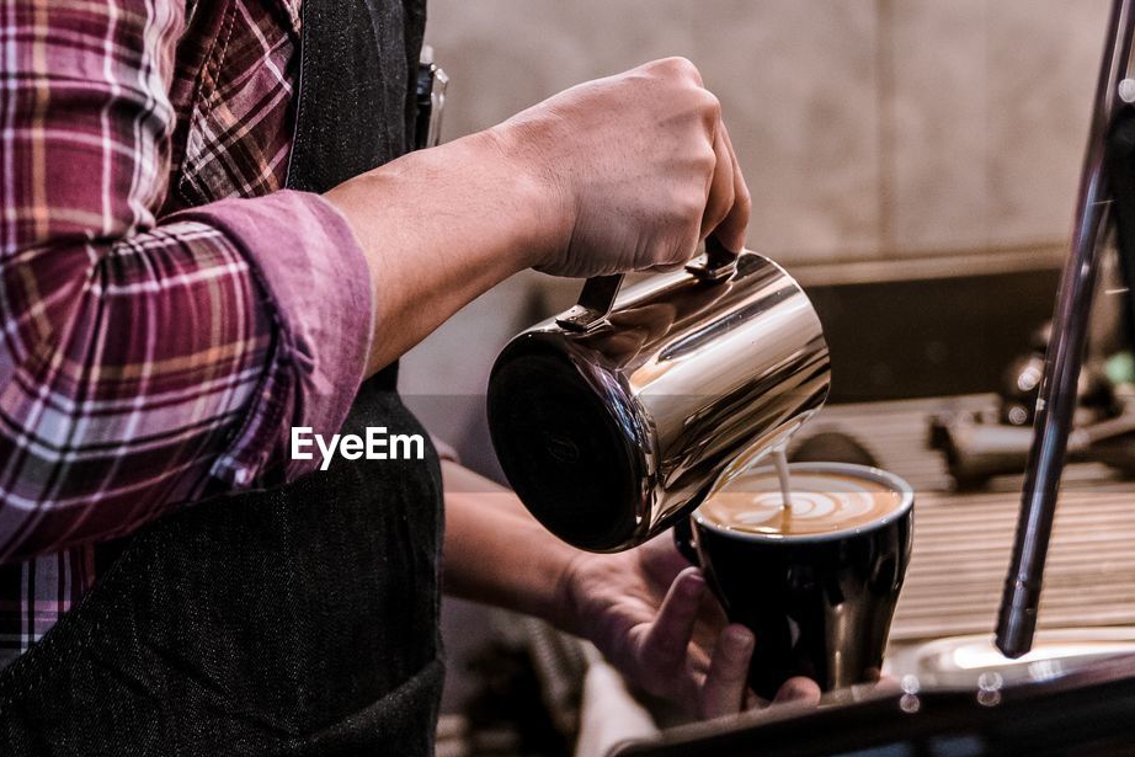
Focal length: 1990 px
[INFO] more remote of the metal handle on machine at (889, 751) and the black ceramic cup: The black ceramic cup.
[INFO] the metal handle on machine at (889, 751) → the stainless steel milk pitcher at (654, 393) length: 220 millimetres.
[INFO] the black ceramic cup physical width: 85 millimetres.
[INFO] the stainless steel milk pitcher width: 86 millimetres.
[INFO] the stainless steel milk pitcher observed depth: 703 millimetres.
